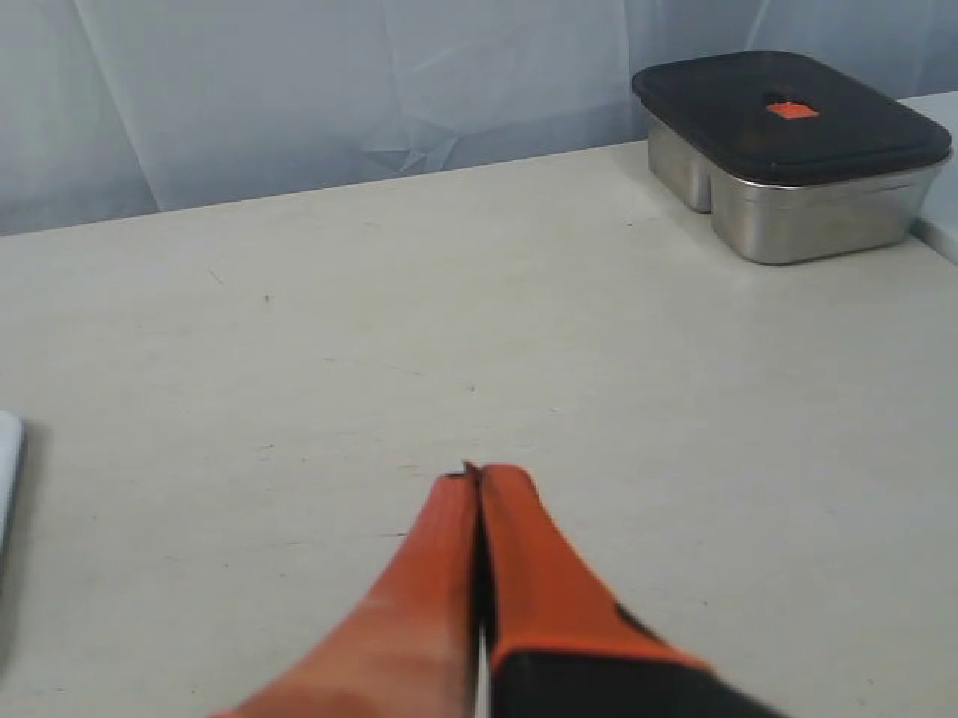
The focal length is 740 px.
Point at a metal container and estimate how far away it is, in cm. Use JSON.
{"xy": [800, 186], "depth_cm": 44.1}
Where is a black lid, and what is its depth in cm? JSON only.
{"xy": [726, 103], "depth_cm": 53.3}
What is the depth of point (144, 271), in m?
0.563
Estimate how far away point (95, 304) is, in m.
0.528
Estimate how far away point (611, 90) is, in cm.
70.7
